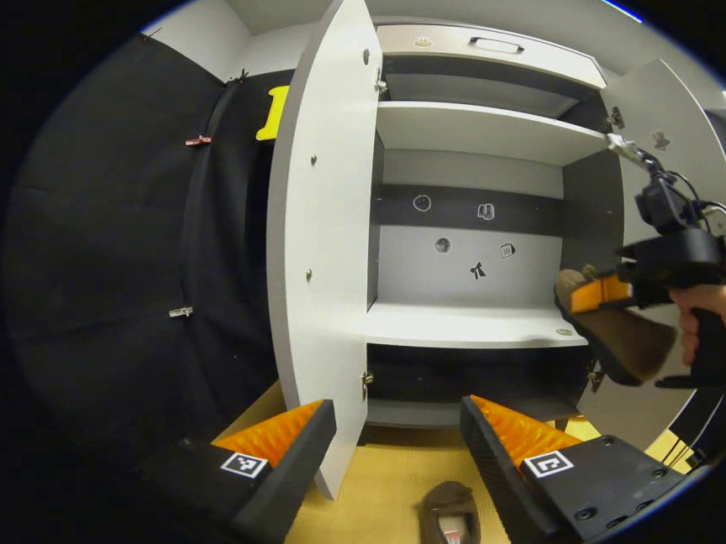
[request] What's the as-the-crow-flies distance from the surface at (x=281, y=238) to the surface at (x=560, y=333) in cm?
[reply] roughly 49.4 centimetres
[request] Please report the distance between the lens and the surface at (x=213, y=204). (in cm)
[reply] roughly 87.2 centimetres
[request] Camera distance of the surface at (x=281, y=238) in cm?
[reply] roughly 16.7 centimetres
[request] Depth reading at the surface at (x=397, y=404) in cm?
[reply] roughly 47.8 centimetres
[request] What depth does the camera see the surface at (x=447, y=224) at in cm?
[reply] roughly 64.5 centimetres
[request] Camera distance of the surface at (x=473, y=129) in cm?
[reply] roughly 44.5 centimetres
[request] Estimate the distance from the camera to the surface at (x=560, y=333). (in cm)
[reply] roughly 38.7 centimetres
